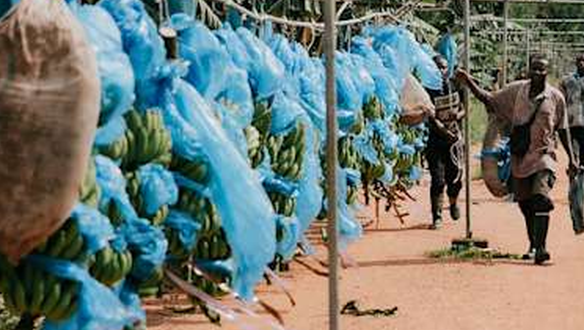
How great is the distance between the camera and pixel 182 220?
6049mm

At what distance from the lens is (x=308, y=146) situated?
8.63m

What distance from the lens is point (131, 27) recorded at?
557cm

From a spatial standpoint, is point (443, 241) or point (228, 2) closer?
point (228, 2)

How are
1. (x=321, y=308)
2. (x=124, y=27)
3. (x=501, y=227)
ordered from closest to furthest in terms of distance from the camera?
(x=124, y=27)
(x=321, y=308)
(x=501, y=227)

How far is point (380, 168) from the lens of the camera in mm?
12571

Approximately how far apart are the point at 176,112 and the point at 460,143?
10154 mm

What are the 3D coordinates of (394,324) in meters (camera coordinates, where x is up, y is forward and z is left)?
(-1.16, 9.59, -0.75)

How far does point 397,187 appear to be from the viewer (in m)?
14.7

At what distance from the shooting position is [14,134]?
453 cm

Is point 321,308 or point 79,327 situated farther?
point 321,308

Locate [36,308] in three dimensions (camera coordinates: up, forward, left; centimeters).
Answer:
(-53, 488, 94)

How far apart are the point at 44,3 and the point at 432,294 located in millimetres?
6767

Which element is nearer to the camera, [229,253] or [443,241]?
[229,253]

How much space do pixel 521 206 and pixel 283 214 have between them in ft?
17.3

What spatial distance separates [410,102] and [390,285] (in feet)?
9.77

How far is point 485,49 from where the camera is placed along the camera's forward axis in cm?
3509

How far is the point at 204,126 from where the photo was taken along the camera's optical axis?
19.9 ft

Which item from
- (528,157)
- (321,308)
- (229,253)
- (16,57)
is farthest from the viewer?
(528,157)

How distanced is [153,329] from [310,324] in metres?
1.16

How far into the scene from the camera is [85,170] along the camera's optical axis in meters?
4.75

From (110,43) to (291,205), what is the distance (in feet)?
10.3

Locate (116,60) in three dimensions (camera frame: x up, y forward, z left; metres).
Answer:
(0.41, 5.18, 0.68)
